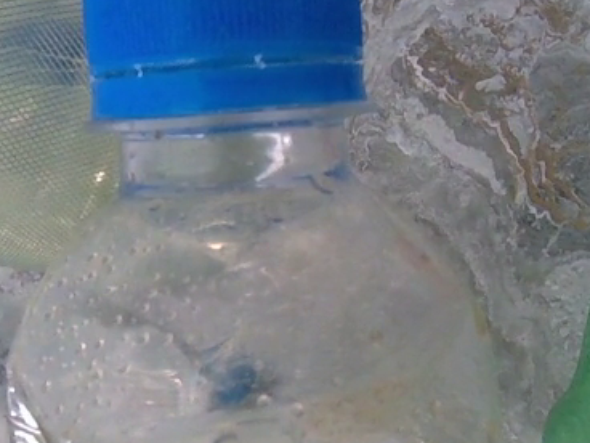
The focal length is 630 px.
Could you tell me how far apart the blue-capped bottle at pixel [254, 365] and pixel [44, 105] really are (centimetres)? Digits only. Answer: 30.3
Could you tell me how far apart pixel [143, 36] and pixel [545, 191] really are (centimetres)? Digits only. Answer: 25.0
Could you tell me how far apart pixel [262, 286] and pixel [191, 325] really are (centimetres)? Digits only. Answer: 0.8
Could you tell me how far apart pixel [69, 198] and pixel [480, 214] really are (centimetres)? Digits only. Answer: 22.2
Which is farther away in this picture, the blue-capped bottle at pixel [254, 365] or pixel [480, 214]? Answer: pixel [480, 214]
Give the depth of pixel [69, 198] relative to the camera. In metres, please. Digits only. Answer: 0.353
